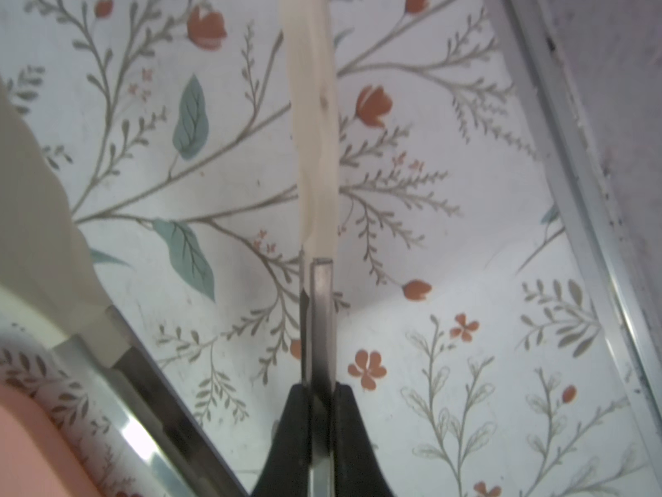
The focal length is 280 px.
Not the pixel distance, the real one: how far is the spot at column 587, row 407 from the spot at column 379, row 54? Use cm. About 17.2 centimetres
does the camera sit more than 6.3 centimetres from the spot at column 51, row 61 Yes
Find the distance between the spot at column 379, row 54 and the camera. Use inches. About 4.5 inches
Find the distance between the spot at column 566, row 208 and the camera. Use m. About 0.123 metres
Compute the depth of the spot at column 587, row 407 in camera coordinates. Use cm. About 13.2 centimetres
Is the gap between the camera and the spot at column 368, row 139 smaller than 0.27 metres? Yes
